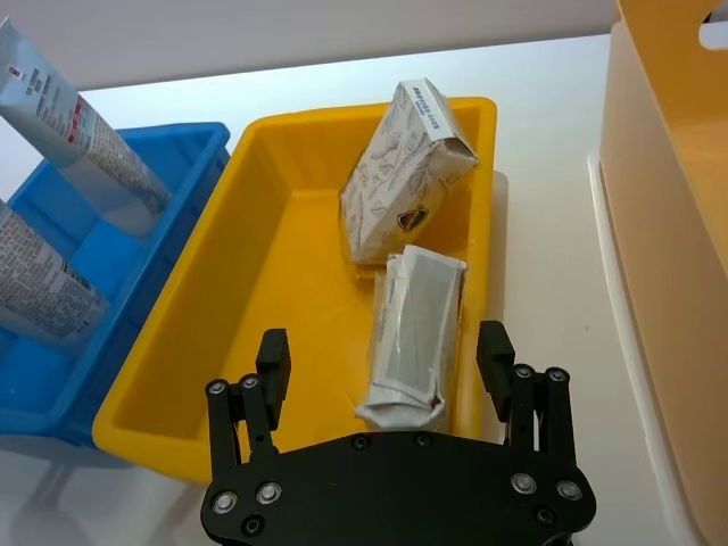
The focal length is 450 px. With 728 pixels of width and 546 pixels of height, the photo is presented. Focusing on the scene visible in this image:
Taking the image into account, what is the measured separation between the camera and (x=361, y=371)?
26.1 centimetres

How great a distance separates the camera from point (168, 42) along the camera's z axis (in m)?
0.511

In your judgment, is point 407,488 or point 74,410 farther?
point 74,410

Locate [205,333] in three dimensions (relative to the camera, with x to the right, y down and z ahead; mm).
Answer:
(-96, 37, 267)

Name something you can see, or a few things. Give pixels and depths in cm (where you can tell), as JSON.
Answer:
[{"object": "white tabletop", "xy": [546, 124], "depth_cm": 35.2}, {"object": "yellow tray", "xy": [205, 375]}, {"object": "wrapped block", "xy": [416, 329], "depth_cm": 15.3}]

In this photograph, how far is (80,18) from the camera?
0.508m

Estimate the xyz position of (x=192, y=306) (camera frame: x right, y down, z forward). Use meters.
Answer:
(-0.099, 0.020, 0.256)

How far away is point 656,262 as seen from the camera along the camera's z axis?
19.3 cm

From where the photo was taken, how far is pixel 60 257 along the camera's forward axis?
0.284m

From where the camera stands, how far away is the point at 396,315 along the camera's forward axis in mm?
154

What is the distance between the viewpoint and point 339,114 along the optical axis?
0.984 ft

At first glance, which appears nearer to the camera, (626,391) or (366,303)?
(626,391)

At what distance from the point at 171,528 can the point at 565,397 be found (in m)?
0.224

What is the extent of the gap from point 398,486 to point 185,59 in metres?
0.563

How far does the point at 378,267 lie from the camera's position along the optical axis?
0.282 metres

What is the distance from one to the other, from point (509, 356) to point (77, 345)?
0.911ft

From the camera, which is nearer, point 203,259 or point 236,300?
point 203,259

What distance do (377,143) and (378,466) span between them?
0.200 metres
